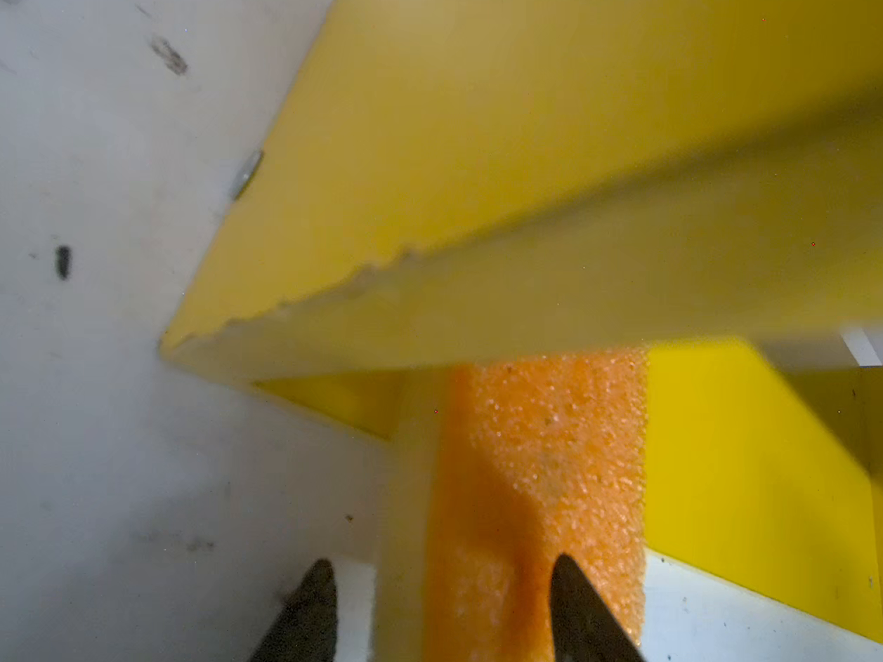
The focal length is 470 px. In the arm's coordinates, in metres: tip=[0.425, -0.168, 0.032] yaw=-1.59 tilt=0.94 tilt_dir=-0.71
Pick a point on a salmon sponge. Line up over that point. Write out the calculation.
Salmon sponge: pixel (516, 478)
Going straight down, the gripper lands at: (437, 573)
Error right in the picture ≈ 0.009 m
Error up in the picture ≈ 0.017 m
Picture right, in the arm's axes = (cos(yaw), sin(yaw)) = (cos(-1.59), sin(-1.59)) = (-0.019, -1.000)
Picture up, in the arm's axes = (-sin(yaw), cos(yaw)) = (1.000, -0.019)
Move = error right × picture right + error up × picture up = 0.009 × (-0.019, -1.000) + 0.017 × (1.000, -0.019) = (0.017, -0.009) m
Goal = tip + move = (0.425, -0.168) + (0.017, -0.009) = (0.442, -0.177) m
Length of the move = √(0.017² + (-0.009)²) = 0.019 m
Lined up before the move (within 0.02 m)? 0.019 < 0.02, so yes
